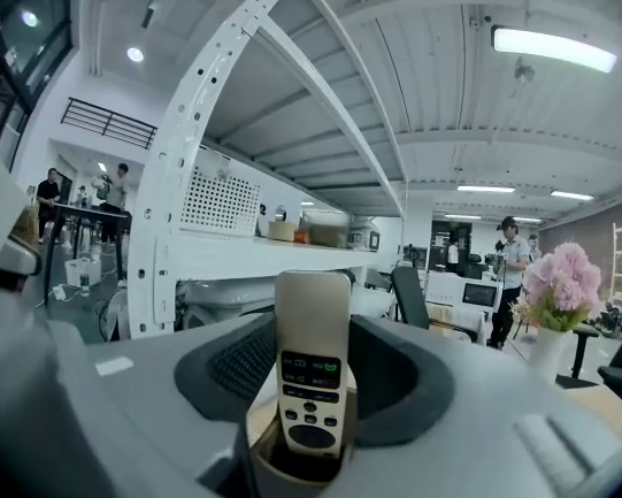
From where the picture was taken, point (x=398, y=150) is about 1170 mm away.
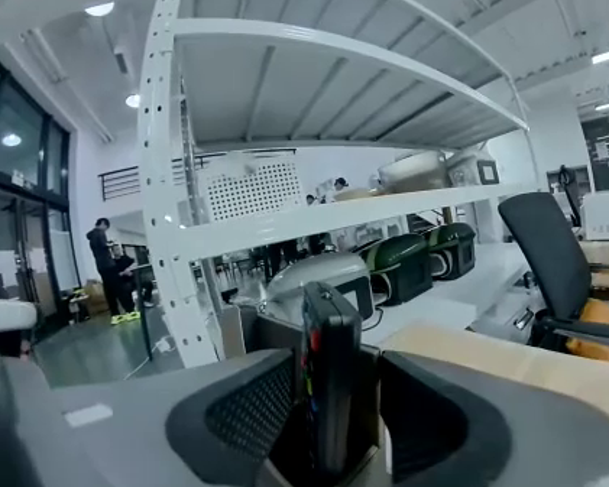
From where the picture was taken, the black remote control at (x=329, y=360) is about 89 mm away.
